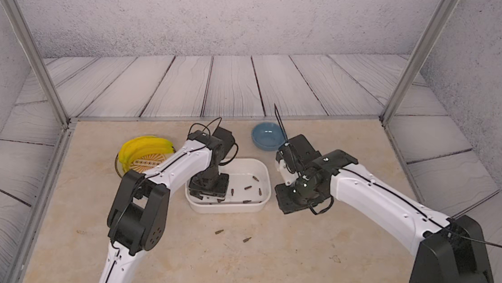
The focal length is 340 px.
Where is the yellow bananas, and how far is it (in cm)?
(133, 148), 107.8 cm
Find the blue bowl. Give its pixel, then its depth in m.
(265, 136), 1.165 m
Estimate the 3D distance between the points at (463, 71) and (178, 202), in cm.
85.2
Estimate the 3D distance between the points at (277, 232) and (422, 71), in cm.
68.5
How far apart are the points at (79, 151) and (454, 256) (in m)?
1.04
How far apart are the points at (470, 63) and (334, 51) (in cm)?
34.8
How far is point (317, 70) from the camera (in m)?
1.12
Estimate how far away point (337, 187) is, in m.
0.60
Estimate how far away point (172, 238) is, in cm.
94.1
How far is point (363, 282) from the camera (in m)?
0.87
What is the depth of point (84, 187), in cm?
105.2
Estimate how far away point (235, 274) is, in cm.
87.6
